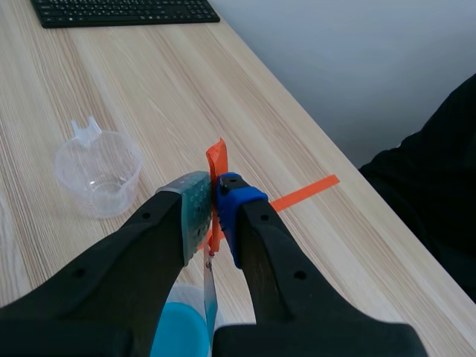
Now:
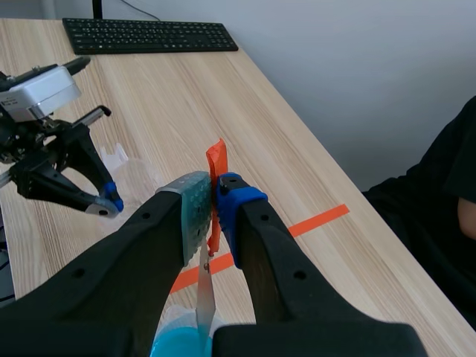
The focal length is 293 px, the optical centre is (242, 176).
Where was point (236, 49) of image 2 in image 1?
[218, 20]
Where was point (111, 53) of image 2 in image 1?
[82, 25]
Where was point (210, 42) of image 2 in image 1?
[189, 13]
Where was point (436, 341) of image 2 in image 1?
[429, 305]
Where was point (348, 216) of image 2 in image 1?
[338, 186]
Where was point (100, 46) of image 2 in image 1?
[70, 18]
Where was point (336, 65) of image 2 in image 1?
[323, 34]
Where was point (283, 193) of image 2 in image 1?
[271, 165]
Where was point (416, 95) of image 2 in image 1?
[405, 63]
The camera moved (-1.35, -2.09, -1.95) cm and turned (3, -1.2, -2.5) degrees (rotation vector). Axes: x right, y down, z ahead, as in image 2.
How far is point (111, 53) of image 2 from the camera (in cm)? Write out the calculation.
Match in image 1: (82, 25)
Lens distortion: small
With the camera's turn undone = (82, 25) rotated by (-3, 1.2, 2.5) degrees = (100, 39)
Disparity in y = 39 - 53 = -14 px
Pixels from centre = 39 - 176 = -137 px
Depth = (focal length * move down - pixels from centre * move ahead) / disparity = (293 * (-2.09) - (-137) * (-1.95)) / (-14) = (-612.37 - 267.15) / (-14) = -879.52 / (-14) = 62.8 cm
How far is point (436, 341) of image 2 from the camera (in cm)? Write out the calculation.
Match in image 1: (429, 305)
Lens distortion: small
With the camera's turn undone = (429, 305) rotated by (-3, 1.2, 2.5) degrees = (436, 334)
Disparity in y = 334 - 341 = -7 px, too small to triangulate
Estimated depth ≈ 46.1 cm
